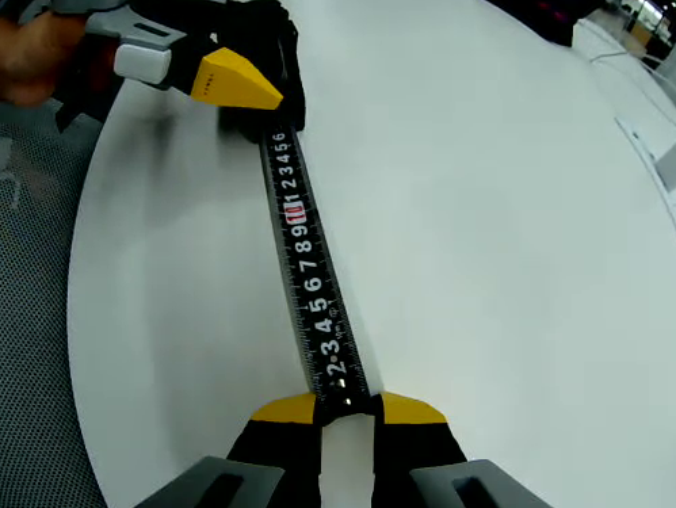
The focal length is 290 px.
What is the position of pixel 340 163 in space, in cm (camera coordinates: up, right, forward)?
(5.4, 0.1, 16.4)

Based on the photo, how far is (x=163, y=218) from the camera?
168 mm

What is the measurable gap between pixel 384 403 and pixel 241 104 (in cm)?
16.2

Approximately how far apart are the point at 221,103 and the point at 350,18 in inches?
7.77

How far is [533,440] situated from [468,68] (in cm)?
27.2

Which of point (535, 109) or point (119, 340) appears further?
point (535, 109)

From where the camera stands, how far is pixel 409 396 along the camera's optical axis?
0.121 m

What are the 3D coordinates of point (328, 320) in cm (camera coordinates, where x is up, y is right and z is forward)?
(-2.7, -0.4, 11.5)

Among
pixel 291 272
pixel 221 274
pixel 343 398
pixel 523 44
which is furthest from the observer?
pixel 523 44

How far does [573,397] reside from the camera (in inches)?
4.22

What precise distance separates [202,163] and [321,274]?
128 millimetres

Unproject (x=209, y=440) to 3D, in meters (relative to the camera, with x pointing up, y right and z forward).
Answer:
(-0.101, -0.071, 0.120)

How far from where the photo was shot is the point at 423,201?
15.2 centimetres

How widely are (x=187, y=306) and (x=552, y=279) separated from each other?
0.209 m

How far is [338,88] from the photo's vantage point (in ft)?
0.612

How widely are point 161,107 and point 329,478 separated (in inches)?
12.70

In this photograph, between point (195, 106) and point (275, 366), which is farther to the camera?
point (195, 106)

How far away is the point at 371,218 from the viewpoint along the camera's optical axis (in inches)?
5.96

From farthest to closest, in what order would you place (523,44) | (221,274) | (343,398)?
(523,44) → (221,274) → (343,398)

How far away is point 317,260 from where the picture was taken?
0.414ft

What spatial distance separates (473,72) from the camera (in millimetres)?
185

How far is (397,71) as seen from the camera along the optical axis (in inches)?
7.37

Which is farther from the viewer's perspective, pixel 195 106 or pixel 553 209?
pixel 195 106
